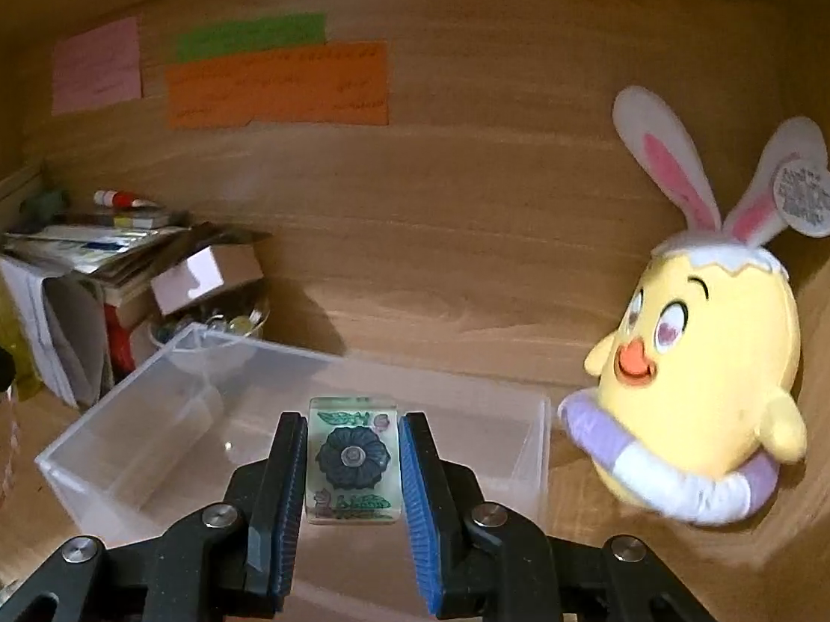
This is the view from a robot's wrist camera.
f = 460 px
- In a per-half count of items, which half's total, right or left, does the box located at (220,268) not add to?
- Right
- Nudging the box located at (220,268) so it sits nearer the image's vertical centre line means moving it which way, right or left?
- Right
